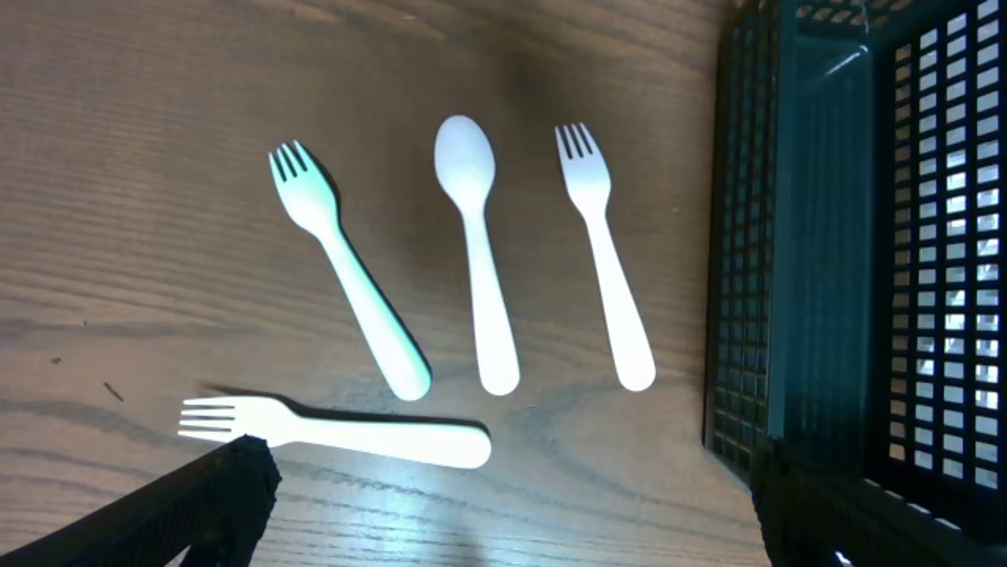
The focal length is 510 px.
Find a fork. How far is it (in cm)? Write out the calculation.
Location: (582, 163)
Edge pixels: (572, 124), (644, 387)
Apparent span = √((644 − 572)² + (387 − 124)²) = 273 px
Actual span ≈ 15.9 cm
Distance = focal length × actual span / apparent span = 510 × 15.9 / 273 = 29.7 cm
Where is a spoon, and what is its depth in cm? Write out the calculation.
Location: (463, 151)
Edge pixels: (455, 115), (509, 390)
Apparent span = √((509 − 455)² + (390 − 115)²) = 280 px
Actual span ≈ 16.0 cm
Distance = focal length × actual span / apparent span = 510 × 16.0 / 280 = 29.1 cm
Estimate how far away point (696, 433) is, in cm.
29.8
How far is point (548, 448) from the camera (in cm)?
28.9
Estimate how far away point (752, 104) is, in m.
0.268
